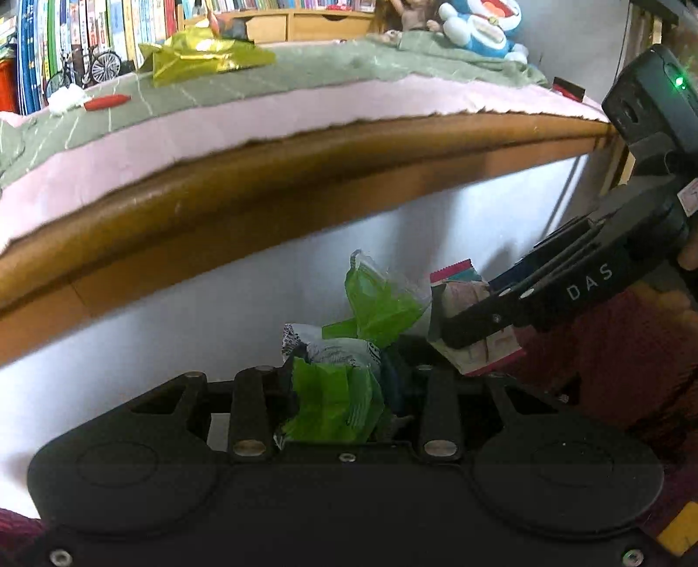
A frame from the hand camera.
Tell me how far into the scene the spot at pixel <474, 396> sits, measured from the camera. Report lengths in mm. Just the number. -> 85
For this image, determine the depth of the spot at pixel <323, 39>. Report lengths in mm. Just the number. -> 623
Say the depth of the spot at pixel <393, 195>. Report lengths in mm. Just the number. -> 223
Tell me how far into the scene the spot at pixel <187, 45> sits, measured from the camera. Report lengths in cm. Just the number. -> 23.9
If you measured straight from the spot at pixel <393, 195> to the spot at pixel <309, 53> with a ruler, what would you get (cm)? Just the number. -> 27.7
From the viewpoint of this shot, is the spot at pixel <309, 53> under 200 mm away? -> no
